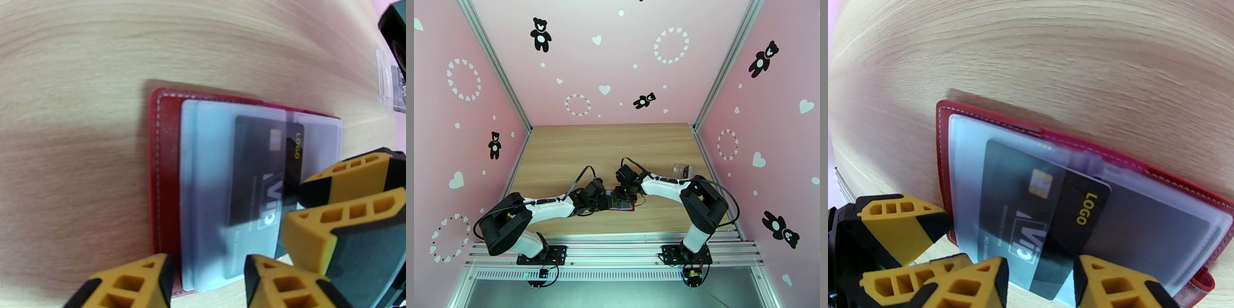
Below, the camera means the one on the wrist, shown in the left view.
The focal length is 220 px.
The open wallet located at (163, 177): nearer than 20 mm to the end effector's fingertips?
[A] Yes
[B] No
B
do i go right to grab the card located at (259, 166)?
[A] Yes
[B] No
A
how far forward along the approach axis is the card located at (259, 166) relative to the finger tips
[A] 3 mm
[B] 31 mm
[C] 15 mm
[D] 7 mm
B
